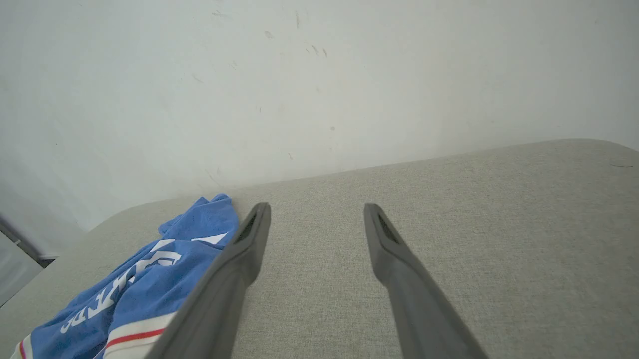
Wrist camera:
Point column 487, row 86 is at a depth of 44 cm.
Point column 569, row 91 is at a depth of 42 cm.
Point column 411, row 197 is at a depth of 32 cm.
